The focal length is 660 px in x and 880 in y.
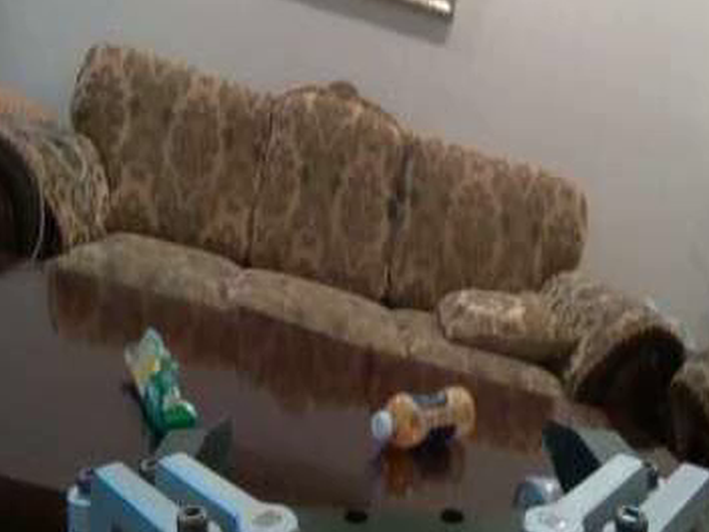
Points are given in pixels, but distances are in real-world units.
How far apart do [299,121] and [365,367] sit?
4.237ft

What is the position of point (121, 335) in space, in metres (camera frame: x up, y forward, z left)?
(-0.095, 1.226, 0.434)

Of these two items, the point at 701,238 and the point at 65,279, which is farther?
the point at 701,238

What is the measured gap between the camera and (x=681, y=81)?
2921 mm

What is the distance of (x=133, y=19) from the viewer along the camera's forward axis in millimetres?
2745

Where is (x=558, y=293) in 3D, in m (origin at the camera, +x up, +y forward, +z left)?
(-0.073, 2.458, -0.769)

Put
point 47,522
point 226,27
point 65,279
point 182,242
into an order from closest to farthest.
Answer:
point 47,522 < point 65,279 < point 182,242 < point 226,27

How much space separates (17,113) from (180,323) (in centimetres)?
142.2

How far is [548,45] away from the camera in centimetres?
286.9

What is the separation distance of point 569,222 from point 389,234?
0.727 metres

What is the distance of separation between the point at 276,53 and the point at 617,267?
170.1 centimetres

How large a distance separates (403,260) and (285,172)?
1.746ft

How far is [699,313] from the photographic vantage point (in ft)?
9.951

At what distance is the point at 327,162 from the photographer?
2561 mm

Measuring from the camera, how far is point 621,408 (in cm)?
205.1

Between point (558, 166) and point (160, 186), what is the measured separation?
67.98 inches

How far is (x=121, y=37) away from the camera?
2.748 meters

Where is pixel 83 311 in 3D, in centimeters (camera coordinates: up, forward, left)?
(-6.6, 129.9, 53.7)

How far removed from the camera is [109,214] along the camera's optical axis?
7.987 feet

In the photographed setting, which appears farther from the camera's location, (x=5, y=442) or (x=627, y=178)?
(x=627, y=178)

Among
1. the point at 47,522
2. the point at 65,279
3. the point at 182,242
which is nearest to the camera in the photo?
the point at 47,522

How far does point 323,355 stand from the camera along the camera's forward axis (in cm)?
143.4

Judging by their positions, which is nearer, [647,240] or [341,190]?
[341,190]
